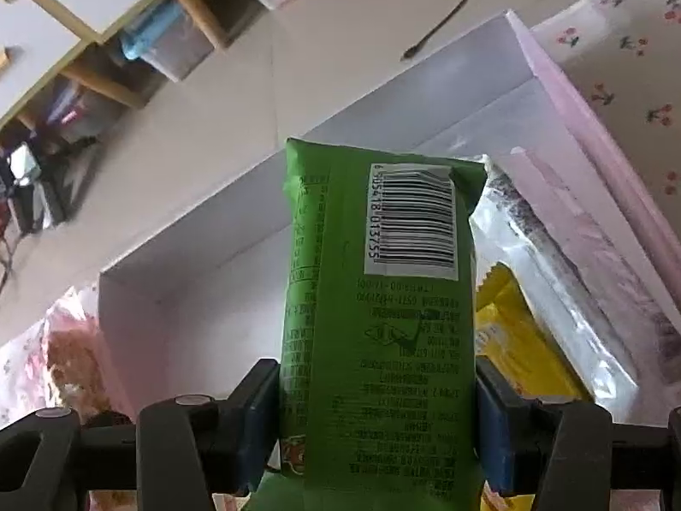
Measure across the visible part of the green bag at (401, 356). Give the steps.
Actual span ≈ 3.7 cm
Endpoints: (283, 342), (473, 365)
Apparent span = √((473 − 283)² + (365 − 342)²) = 191 px
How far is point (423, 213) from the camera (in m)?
0.131
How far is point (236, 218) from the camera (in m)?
0.311
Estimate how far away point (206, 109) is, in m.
1.061
